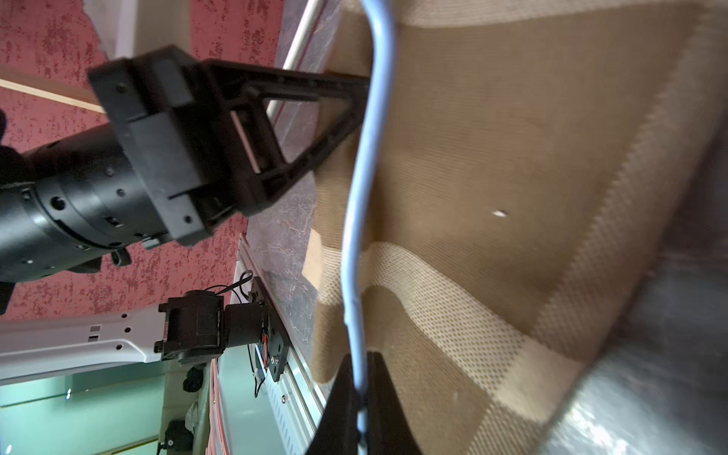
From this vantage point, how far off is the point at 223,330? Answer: 38.8 cm.
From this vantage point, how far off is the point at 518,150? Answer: 10.4 cm.
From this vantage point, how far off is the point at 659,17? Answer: 7.7 cm.
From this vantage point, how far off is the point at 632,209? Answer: 8.5 cm.
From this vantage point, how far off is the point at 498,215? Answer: 11.2 cm.
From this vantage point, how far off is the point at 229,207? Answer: 12.6 cm.
